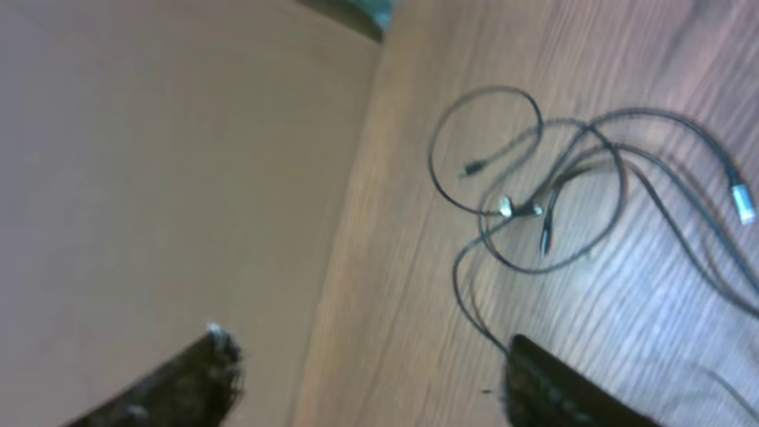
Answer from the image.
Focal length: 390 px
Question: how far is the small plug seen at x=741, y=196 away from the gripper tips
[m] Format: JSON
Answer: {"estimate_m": 0.369}

